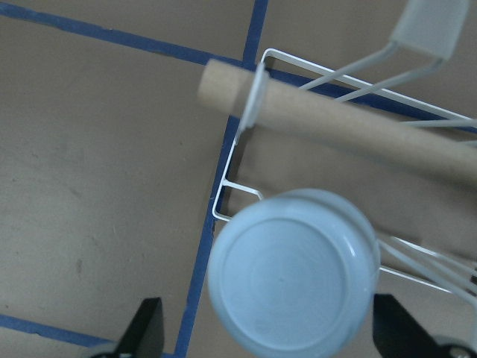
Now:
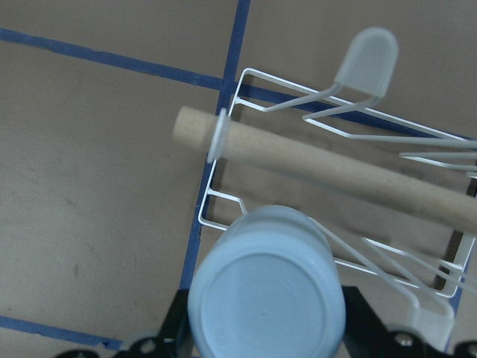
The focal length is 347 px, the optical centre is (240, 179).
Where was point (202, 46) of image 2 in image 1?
[220, 25]
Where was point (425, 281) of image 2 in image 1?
[458, 286]
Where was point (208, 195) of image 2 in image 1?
[223, 187]
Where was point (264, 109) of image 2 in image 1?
hidden
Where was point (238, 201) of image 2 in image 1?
[257, 194]
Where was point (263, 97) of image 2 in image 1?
[286, 79]
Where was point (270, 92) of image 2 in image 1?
[292, 75]
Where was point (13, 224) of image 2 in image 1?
[12, 214]
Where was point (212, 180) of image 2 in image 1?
[227, 171]
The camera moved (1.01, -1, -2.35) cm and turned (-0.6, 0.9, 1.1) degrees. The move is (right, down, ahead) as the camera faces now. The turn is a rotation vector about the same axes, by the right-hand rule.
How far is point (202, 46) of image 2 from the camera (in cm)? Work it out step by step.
In image 1: (220, 25)
Lens distortion: small
With the camera's turn undone = (220, 25) rotated by (0.6, -0.9, -1.1) degrees = (211, 21)
Parallax in y = 21 - 46 = -25 px
Pixels from centre = 21 - 179 = -158 px
Depth = (focal length · move down - pixels from centre · move ahead) / parallax = (347 · (-1) - (-158) · (-2.35)) / (-25) = (-347 - 371.3) / (-25) = -718.3 / (-25) = 28.7 cm
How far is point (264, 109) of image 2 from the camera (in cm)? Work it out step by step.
In image 1: hidden, so can't triangulate
Depth by eye ≈ 28.8 cm
